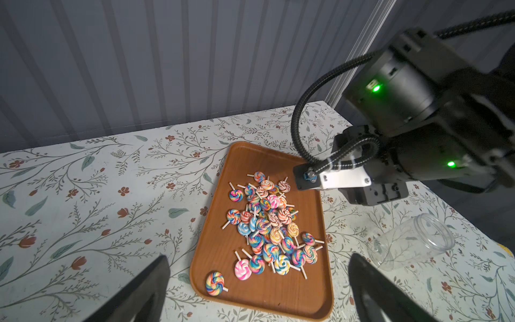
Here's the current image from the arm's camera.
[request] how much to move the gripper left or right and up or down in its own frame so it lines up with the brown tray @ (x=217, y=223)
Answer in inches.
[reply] Move 2.7 in to the left and 5.7 in down.
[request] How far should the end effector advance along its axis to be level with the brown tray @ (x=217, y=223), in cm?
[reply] Close to 17.2 cm.
